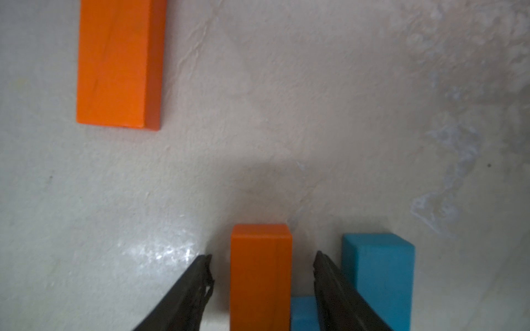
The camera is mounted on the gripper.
What advance is still needed to bring the fingertips level with the orange block at (122, 26)? A rough figure will do. Tell me briefly.
Answer:
Around 31 mm forward.
left shift needed to align gripper with the orange block at (122, 26)? Yes or no?
Answer:
Yes.
In the wrist view, how should the gripper be shifted to sit in line with the blue block at (378, 255)? A rough figure will do. Tell me briefly.
Answer:
Move 55 mm right and 11 mm up.
Quick one: depth of the blue block at (378, 255)? A rough figure will do. Tell me briefly.
Answer:
It's roughly 89 mm from the lens.
